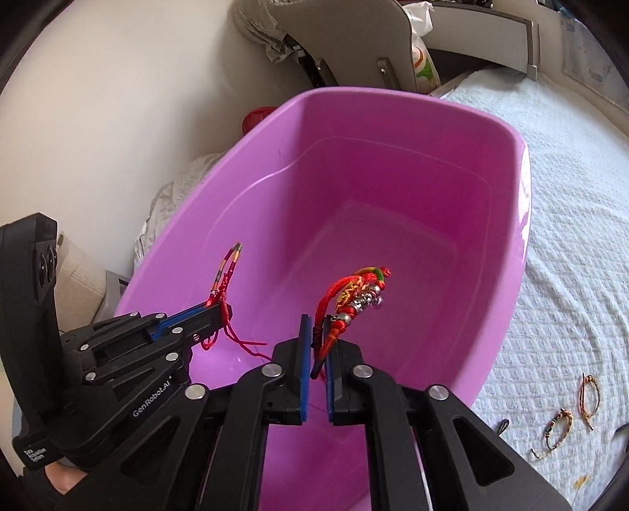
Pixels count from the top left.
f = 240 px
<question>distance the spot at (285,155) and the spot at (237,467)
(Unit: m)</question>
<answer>0.280</answer>
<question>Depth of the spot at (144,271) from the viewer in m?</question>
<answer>0.181</answer>
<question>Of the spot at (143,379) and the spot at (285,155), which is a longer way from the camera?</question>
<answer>spot at (285,155)</answer>
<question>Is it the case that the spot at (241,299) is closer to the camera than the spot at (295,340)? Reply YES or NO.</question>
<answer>NO</answer>
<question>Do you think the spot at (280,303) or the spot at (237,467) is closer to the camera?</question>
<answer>spot at (237,467)</answer>
